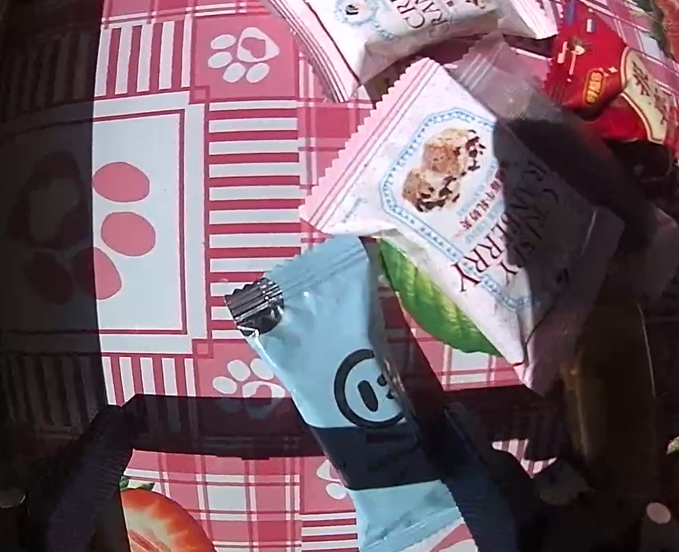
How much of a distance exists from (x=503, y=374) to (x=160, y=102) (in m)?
0.145

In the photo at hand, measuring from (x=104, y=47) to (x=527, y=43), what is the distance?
0.502 feet

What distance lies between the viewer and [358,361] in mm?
110

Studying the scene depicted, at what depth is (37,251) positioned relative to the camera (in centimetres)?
11.1

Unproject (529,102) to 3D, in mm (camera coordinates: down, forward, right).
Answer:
(-54, 113, 61)

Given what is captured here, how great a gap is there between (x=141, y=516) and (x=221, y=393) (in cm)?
6.0

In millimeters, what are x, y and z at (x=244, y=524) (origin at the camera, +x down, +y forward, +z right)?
(86, 124, -31)

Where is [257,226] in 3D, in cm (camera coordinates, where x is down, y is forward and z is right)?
(-1.5, 12.1, -2.4)

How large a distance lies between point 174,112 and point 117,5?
0.054 m

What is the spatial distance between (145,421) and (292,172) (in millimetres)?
92

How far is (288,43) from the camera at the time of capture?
12.0cm

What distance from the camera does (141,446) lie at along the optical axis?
11.9cm

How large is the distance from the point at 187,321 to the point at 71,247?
0.046 metres

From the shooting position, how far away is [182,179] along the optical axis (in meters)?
0.117

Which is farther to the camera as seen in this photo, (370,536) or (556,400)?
(556,400)

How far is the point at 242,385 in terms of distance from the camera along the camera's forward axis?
0.122 m

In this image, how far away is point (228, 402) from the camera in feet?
0.399

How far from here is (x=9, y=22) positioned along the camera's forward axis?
0.102m

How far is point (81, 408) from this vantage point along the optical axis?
11.5 cm
